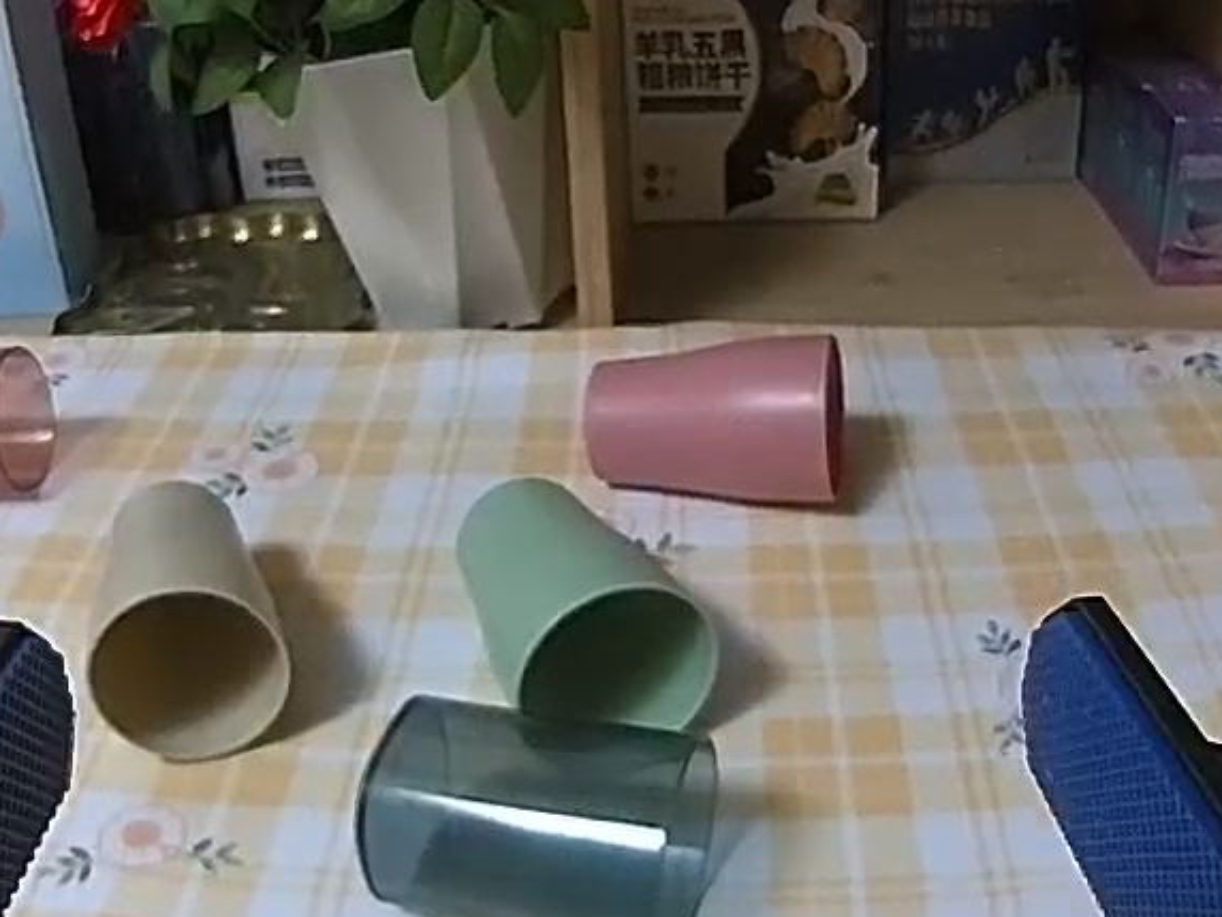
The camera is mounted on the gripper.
Operator: Let's figure out how wide the red cup at (742,420) is. Reply in plain English.
Robot: Best guess: 6.5 centimetres.
Operator: Which is farther from the spot the photo was taken from, the teal cup at (505,826) or the red cup at (742,420)? Reply in plain English.
Robot: I'd go with the red cup.
Operator: wondering how long the red cup at (742,420) is
Reply in plain English.
Robot: Looks like 10.9 centimetres.
